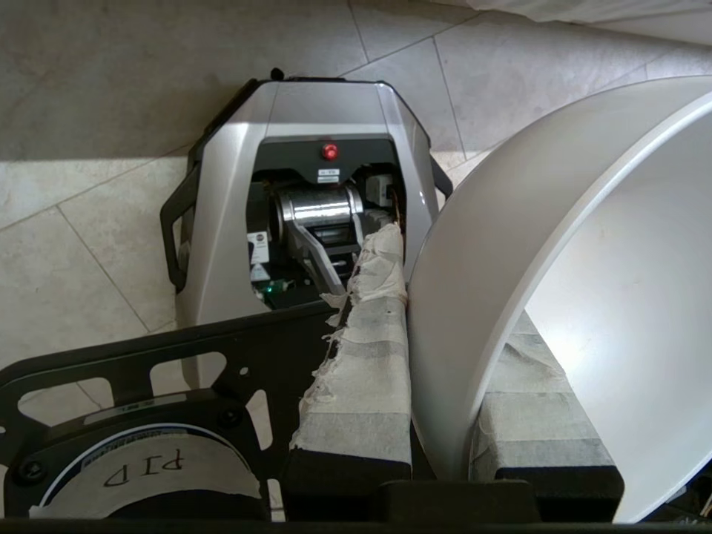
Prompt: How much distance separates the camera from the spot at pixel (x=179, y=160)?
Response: 101.2 centimetres

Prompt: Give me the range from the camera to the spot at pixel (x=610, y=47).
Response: 138.0 centimetres

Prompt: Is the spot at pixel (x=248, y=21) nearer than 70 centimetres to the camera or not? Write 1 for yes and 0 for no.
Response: 0

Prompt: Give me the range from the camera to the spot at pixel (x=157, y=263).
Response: 105.8 centimetres

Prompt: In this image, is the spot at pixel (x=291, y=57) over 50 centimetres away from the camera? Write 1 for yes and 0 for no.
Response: 1

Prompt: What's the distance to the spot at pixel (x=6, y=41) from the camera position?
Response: 85.4 centimetres

